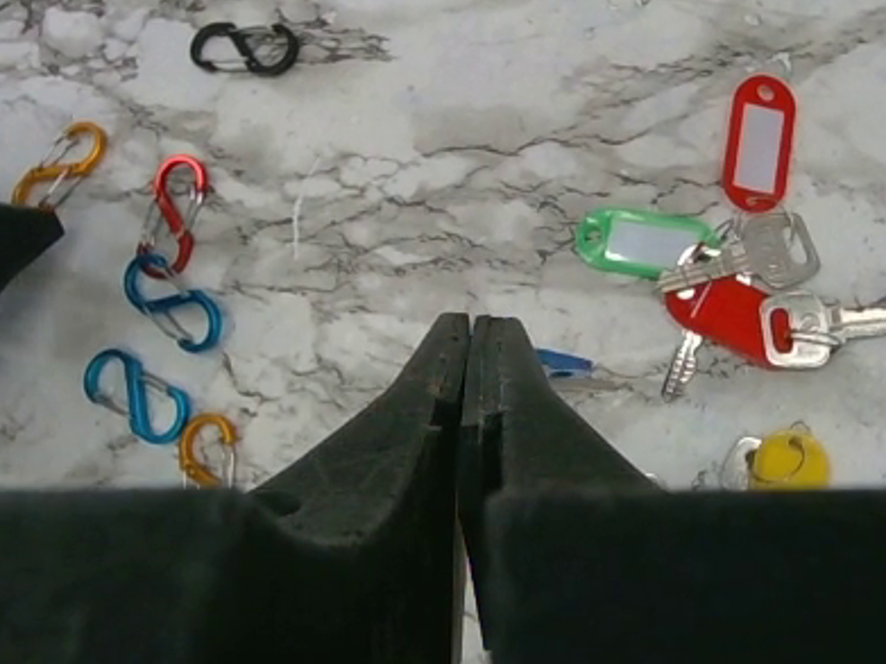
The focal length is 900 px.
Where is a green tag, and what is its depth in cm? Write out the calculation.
Position in the image: (640, 239)
Endpoints: (641, 276), (651, 211)
Span in the image = sqrt((651 - 641)^2 + (276 - 211)^2) = 66 px
Physical span: about 2.3 cm
Depth = focal length * physical span / span in the image = 900 * 2.3 / 66 = 31.4 cm
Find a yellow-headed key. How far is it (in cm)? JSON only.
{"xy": [787, 461], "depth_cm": 26.9}
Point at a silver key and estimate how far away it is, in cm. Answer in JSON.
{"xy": [853, 327], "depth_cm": 27.9}
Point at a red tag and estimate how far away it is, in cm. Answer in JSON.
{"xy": [760, 139], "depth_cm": 30.3}
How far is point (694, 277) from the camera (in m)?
0.293
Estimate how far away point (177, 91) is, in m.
0.383
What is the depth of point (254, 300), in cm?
34.3
